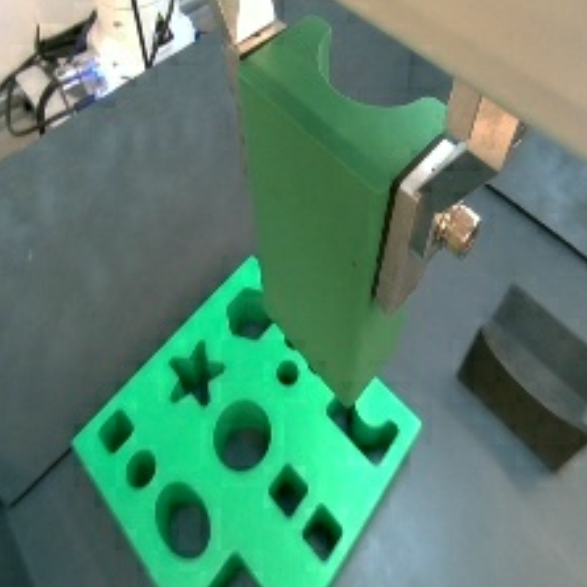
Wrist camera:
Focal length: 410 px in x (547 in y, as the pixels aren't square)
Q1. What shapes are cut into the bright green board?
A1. It has cutouts of several shapes, including circles, squares and a star.

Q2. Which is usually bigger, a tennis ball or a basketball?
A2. A basketball

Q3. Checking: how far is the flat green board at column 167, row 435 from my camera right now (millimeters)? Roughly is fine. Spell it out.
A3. three hundred seventy-four millimetres

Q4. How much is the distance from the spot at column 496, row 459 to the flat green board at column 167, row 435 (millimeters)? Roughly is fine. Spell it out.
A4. three hundred twenty-seven millimetres

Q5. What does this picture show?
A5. A gripper holds a green block with a curved notch above a bright green board full of shaped holes, with a dark block lying nearby on a grey surface.

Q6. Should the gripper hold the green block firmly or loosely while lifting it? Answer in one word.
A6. Firmly

